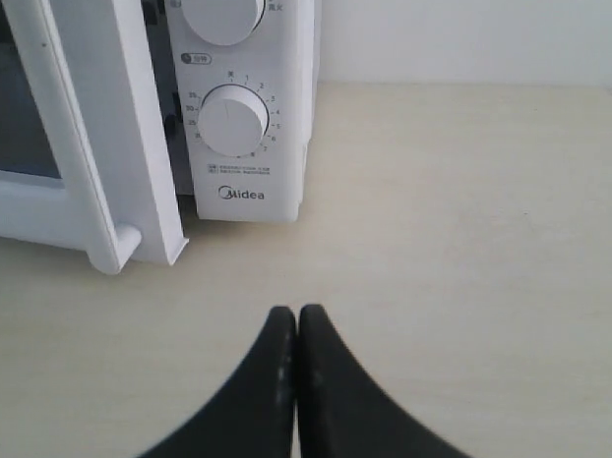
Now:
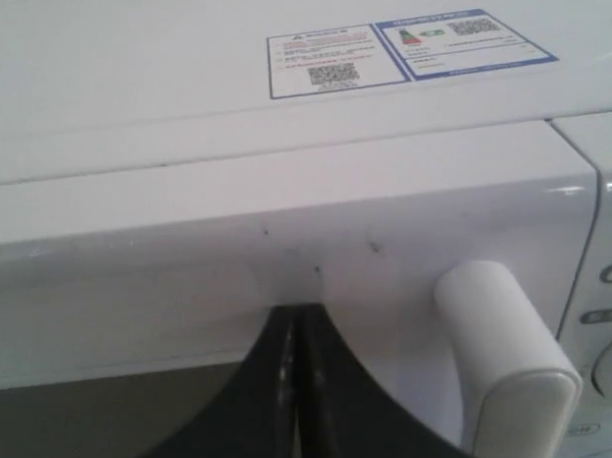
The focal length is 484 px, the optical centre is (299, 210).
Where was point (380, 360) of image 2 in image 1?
out of view
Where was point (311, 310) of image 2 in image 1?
on the gripper
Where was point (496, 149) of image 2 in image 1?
out of view
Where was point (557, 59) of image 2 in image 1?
out of view
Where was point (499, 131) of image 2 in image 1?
out of view
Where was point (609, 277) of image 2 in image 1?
out of view
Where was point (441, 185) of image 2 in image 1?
out of view
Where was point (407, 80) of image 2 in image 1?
out of view
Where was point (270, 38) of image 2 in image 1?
out of view
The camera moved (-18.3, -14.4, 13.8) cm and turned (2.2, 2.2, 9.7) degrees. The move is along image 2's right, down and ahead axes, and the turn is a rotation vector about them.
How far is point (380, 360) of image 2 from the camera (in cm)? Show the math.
In image 1: out of view, so can't triangulate
Estimated depth ~ 13.4 cm
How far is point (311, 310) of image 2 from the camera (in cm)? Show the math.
In image 1: it moves with the camera, so can't triangulate
Estimated depth ~ 11.3 cm
